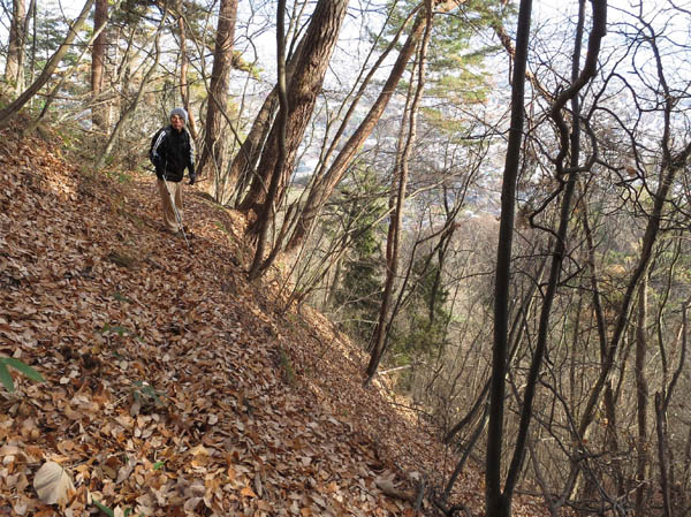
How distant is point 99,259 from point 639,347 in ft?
29.5

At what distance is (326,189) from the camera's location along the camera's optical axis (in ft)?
30.1

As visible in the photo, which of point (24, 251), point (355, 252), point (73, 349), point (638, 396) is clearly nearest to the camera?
point (73, 349)

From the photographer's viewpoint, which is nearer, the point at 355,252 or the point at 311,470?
the point at 311,470

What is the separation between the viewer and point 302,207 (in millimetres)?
8898

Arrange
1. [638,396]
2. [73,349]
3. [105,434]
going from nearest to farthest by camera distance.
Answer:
1. [105,434]
2. [73,349]
3. [638,396]

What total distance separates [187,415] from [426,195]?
33.9 ft

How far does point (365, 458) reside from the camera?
564cm

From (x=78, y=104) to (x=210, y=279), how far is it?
5.29 m

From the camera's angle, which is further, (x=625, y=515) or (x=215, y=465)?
(x=625, y=515)

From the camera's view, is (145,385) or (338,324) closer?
(145,385)

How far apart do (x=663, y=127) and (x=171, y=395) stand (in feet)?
23.5

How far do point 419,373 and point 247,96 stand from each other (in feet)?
46.6

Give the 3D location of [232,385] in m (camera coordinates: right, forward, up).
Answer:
(-1.29, 5.29, -1.44)

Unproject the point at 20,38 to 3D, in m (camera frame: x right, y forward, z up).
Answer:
(-5.51, 7.92, 3.73)

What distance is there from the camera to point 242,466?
160 inches

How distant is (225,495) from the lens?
366 centimetres

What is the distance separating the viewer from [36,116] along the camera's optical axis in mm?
7836

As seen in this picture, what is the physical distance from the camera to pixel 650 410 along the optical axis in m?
13.8

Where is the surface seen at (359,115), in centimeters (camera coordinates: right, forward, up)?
(32, 1044, 319)

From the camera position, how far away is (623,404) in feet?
52.1

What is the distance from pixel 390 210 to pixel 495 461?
644 centimetres

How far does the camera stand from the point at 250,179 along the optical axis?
11.2 metres
